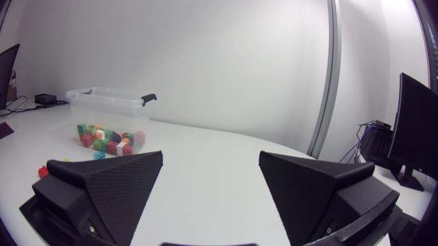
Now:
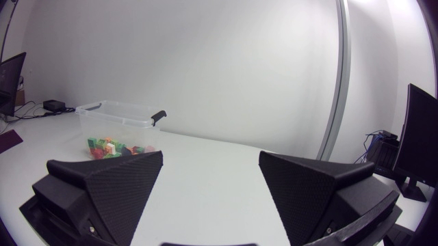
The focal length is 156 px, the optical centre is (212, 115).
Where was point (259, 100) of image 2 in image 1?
[250, 89]
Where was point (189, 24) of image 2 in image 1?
[181, 14]
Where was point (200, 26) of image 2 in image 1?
[192, 16]
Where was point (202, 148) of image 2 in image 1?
[193, 136]
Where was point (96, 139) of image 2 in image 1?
[85, 124]
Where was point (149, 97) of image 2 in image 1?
[140, 86]
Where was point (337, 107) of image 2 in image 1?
[329, 95]
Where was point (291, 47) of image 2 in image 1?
[282, 37]
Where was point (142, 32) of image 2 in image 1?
[134, 22]
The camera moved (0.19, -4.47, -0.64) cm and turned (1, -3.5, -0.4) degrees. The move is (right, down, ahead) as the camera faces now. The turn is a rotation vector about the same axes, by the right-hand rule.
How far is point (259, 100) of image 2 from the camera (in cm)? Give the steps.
Match in image 1: (250, 89)
Lens distortion: small
Without the rotation = (250, 89) rotated by (-1, 3.5, 0.4) degrees = (260, 92)
Parallax in y = 92 − 100 = -8 px, too small to triangulate
Depth ≈ 77.7 cm
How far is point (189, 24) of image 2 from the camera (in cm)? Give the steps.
Match in image 1: (181, 14)
Lens distortion: too large to triangulate
Depth ≈ 70.2 cm
